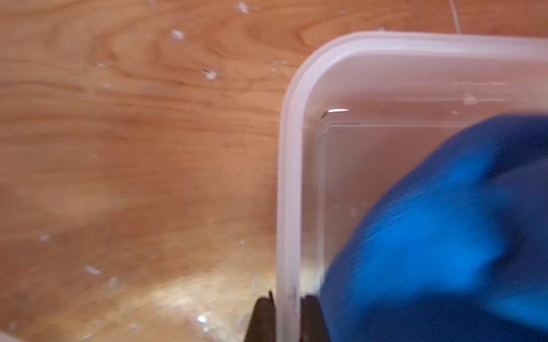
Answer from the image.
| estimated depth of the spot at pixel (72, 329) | 12.5 cm |
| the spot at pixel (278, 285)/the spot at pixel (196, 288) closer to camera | the spot at pixel (278, 285) |
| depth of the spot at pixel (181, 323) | 13.5 cm |
